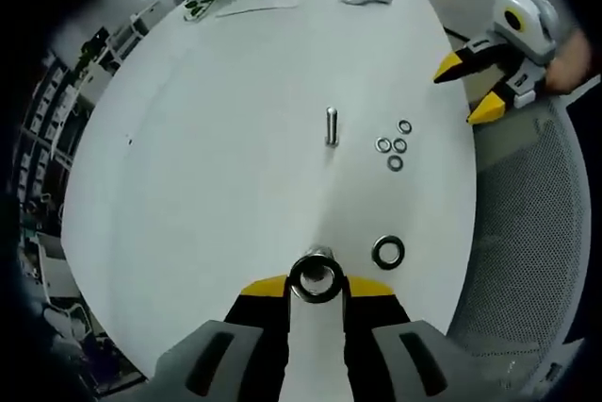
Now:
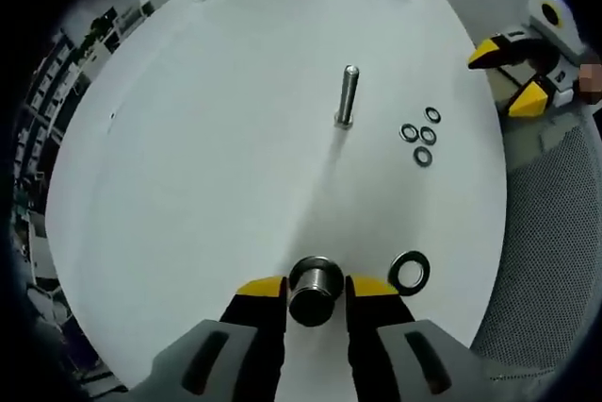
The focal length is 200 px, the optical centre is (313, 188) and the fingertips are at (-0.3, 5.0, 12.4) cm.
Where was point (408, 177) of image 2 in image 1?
[385, 183]
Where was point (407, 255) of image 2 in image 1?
[386, 241]
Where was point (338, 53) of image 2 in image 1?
[324, 78]
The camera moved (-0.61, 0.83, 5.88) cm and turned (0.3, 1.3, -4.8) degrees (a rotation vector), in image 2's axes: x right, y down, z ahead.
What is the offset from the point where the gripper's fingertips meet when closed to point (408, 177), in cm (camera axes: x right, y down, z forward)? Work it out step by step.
Match in image 1: (385, 183)
Lens distortion: too large to triangulate
Estimated depth ~ 15.1 cm
Right of the camera ~ 7.8 cm
Down from the camera ~ -0.9 cm
Offset = (right, down, depth) - fingertips = (7.8, -0.9, 15.1) - (-0.3, 5.0, 12.4) = (8.1, -5.9, 2.7) cm
Between the fingers? no
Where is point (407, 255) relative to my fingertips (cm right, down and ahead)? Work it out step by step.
Match in image 1: (386, 241)
Lens distortion: too large to triangulate
Estimated depth ~ 13.5 cm
Right of the camera ~ 7.2 cm
Down from the camera ~ 5.2 cm
Offset = (right, down, depth) - fingertips = (7.2, 5.2, 13.5) - (-0.3, 5.0, 12.4) = (7.5, 0.2, 1.1) cm
Between the fingers? no
